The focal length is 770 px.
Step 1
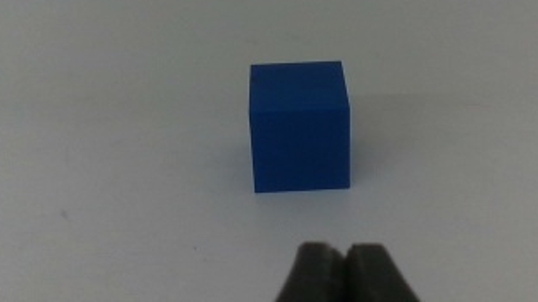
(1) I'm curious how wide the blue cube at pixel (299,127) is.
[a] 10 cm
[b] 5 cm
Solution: [b] 5 cm
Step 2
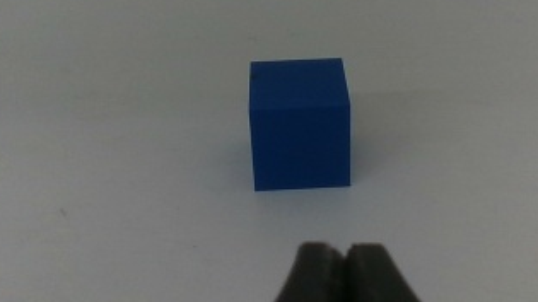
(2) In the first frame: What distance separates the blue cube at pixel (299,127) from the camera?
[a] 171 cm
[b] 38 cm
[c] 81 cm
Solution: [b] 38 cm
